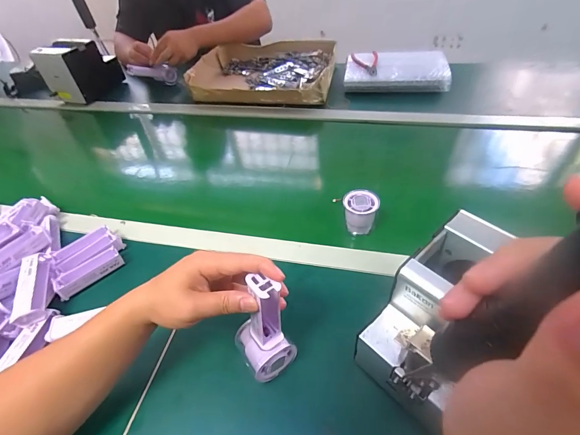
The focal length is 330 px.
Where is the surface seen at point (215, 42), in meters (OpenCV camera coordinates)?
(-0.243, -0.576, 1.067)

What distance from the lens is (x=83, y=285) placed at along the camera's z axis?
1.696ft

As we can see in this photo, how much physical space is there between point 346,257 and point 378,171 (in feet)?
1.67

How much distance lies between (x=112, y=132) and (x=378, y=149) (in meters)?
0.85

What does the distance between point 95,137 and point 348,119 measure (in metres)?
0.84

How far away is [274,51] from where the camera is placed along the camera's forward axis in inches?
41.40

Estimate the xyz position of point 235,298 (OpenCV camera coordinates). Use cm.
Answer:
(-5.6, 8.2, 32.8)

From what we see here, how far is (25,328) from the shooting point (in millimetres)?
456

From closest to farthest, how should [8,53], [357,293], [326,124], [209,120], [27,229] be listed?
[357,293], [27,229], [326,124], [209,120], [8,53]

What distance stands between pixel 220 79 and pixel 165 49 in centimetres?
17.4

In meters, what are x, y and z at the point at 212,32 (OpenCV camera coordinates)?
(-0.247, -0.591, 1.039)

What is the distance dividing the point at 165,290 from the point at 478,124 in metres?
0.76

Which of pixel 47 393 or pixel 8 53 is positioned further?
pixel 8 53

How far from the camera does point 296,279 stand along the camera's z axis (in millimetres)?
509

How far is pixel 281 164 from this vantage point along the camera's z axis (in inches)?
108.02

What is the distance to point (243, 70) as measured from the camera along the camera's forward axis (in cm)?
103.3

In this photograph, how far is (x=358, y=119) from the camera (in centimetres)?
81.5

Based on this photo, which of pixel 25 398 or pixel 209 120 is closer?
pixel 25 398

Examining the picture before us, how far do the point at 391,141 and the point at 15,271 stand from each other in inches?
32.27

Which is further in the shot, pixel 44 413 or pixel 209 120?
pixel 209 120

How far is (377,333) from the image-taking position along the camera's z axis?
0.35 meters

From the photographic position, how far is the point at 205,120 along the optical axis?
3.050 ft

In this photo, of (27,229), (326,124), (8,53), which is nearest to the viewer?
(27,229)
